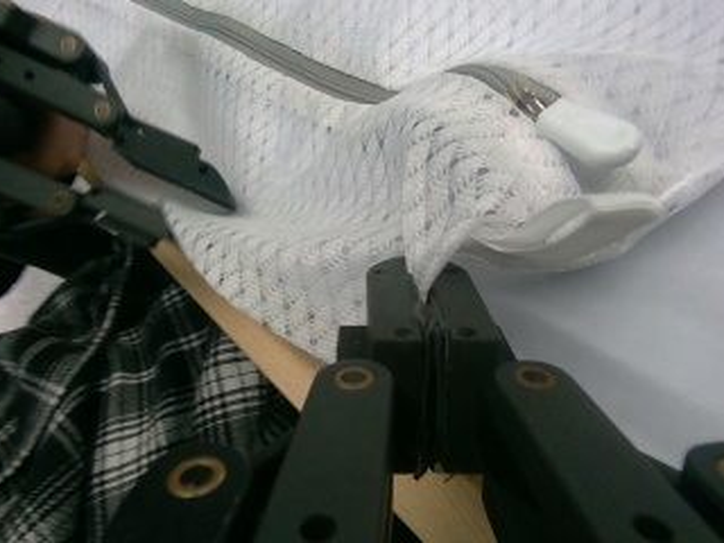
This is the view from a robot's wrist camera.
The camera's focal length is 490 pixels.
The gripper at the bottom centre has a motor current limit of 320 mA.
Looking at this photo, what's the depth of the spot at column 433, row 154? 11.2 centimetres
The spot at column 433, row 154 is how far from the zip at column 345, row 78? 8.1 centimetres
Could you check if the zip at column 345, row 78 is closer to the camera than 9.6 centimetres? no
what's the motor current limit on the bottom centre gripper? 320 mA
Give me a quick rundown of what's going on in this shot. A black gripper in the foreground is pinching a fold of white mesh fabric that has a grey zip. A second black gripper is at the left, near the edge of the fabric. Black and white plaid cloth shows at the lower left.
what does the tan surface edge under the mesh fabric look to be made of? It looks like light-coloured wood.
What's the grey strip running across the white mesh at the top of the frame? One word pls Zip
Estimate the distance between the camera and the spot at column 182, row 270. 22.0 centimetres
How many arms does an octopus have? An octopus has eight arms.
